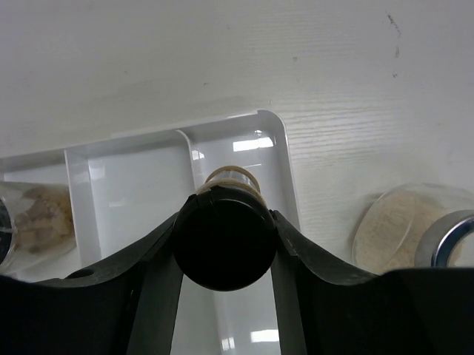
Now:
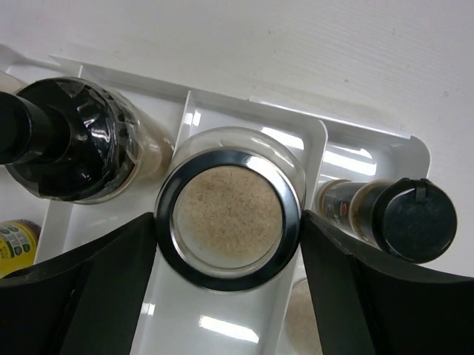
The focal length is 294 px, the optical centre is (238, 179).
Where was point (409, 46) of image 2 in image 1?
[247, 32]
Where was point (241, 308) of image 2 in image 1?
[193, 314]
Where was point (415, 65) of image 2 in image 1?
[259, 45]
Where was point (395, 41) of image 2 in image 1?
[233, 34]
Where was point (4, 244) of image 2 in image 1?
out of view
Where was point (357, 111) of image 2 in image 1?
[224, 105]
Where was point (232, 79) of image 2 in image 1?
[110, 123]
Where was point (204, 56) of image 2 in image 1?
[79, 114]
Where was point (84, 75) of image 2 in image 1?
out of view
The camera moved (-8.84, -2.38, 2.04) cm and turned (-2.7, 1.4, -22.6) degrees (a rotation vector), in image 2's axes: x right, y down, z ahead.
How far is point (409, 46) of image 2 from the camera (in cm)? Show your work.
In image 1: (247, 32)
Lens distortion: small
With the camera's turn undone = (247, 32) rotated by (2.7, -1.4, 22.6) degrees = (300, 29)
Disparity in x = 300 - 409 = -109 px
Pixels from centre = 300 - 238 = 62 px
Depth = (focal length × move right - pixels from centre × move ahead) / disparity = (294 × (-8.84) - 62 × 2.04) / (-109) = (-2598.96 - 126.48) / (-109) = -2725.44 / (-109) = 25.0 cm
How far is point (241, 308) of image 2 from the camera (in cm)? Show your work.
In image 1: (193, 314)
Lens distortion: small
With the camera's turn undone = (193, 314) rotated by (2.7, -1.4, 22.6) degrees = (141, 270)
Disparity in x = 141 - 241 = -100 px
Pixels from centre = 141 - 238 = -97 px
Depth = (focal length × move right - pixels from centre × move ahead) / disparity = (294 × (-8.84) - (-97) × 2.04) / (-100) = (-2598.96 - (-197.88)) / (-100) = -2401.08 / (-100) = 24.0 cm
